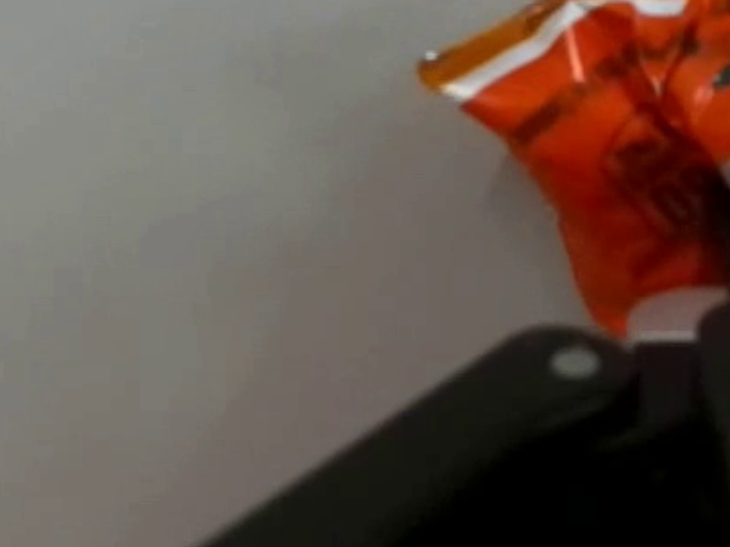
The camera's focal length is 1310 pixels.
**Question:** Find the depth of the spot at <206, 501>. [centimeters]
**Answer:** I'd estimate 23.0 centimeters.

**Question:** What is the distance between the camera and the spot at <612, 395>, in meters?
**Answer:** Roughly 0.117 meters from the viewpoint.

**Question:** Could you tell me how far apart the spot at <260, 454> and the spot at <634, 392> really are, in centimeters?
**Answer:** Roughly 11.6 centimeters in a straight line.

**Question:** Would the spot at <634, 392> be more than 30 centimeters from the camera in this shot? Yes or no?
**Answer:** No

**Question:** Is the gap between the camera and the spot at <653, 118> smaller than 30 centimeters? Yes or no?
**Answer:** Yes

